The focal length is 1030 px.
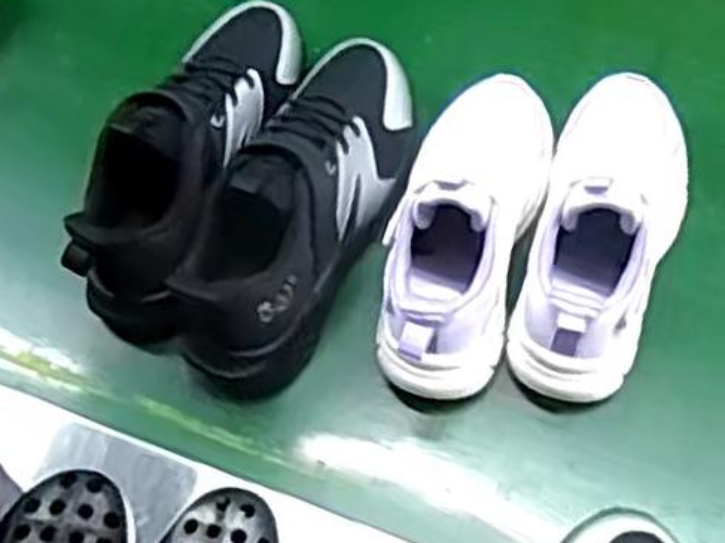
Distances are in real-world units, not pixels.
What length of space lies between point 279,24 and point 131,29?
139 millimetres

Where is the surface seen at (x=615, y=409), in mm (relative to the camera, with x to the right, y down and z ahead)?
(160, 87, 653)

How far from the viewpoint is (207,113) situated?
2.172 feet

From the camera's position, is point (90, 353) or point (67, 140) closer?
point (90, 353)

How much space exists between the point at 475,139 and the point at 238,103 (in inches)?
6.40

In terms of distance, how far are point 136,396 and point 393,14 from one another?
360mm

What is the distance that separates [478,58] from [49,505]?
0.45 metres

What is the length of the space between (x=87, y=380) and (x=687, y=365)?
39.5 cm

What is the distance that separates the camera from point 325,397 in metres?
0.68

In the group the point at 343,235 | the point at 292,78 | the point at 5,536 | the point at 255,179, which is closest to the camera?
the point at 5,536

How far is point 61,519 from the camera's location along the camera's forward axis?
52.5cm

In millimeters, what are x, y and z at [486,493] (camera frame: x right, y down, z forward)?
(75, 135, 636)

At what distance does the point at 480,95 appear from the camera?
0.70 meters

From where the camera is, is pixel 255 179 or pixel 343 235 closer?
pixel 255 179

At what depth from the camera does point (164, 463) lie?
63.5 centimetres

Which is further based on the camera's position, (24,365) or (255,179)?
(24,365)

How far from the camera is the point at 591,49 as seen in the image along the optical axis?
0.77 meters

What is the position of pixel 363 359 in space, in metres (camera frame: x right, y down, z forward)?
(0.001, 0.058, 0.687)

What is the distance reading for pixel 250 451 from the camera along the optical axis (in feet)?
2.17

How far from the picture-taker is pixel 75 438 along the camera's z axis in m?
0.66

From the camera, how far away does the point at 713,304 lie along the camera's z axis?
67.1cm

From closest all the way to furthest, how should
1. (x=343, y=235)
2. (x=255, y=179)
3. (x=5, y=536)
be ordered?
(x=5, y=536), (x=255, y=179), (x=343, y=235)

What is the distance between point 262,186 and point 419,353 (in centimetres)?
13.3
